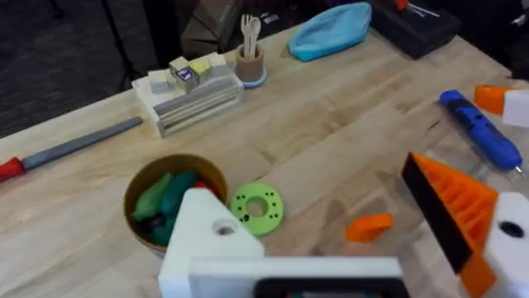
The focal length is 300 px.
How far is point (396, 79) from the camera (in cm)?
72.2
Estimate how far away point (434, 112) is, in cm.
67.2
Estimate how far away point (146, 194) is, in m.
0.416
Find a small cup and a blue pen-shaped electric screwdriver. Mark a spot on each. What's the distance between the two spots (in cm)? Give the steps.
Small cup: pixel (249, 64), depth ~ 61.4 cm
Blue pen-shaped electric screwdriver: pixel (500, 150), depth ~ 58.3 cm
Gap in the image plane ~ 51.9 cm
Depth gap = 61.4 - 58.3 = 3.1 cm
Distance = sqrt(gap in the image plane**2 + depth gap**2) = sqrt(51.9**2 + 3.1**2) = 52.0 cm
